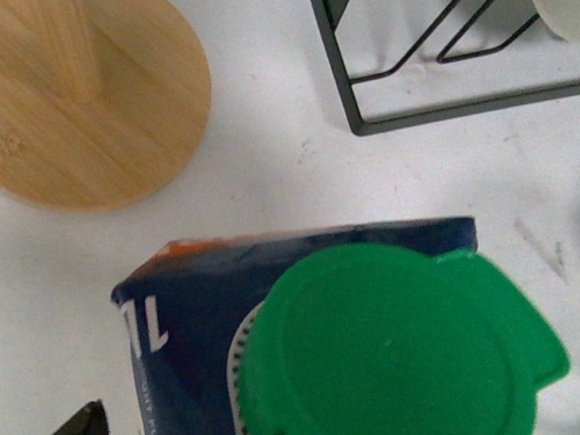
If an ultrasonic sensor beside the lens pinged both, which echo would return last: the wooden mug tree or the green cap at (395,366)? the wooden mug tree
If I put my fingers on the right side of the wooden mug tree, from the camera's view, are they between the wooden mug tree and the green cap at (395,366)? yes
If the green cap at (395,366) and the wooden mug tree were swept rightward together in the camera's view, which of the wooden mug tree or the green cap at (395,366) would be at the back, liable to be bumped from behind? the wooden mug tree
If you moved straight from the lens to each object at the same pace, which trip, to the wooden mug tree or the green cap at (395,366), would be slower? the wooden mug tree
